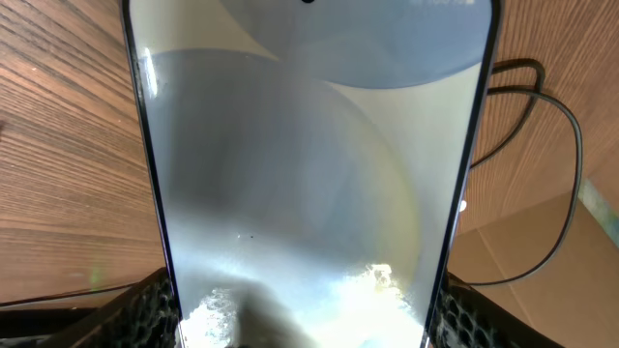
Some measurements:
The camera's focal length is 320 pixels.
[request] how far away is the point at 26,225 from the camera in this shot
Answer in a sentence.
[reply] The depth is 0.215m.
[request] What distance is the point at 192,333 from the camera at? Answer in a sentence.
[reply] That's 0.091m.
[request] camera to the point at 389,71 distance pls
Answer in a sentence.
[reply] It's about 0.065m away.
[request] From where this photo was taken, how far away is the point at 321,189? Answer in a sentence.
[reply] The camera is 0.076m from the point at 321,189.
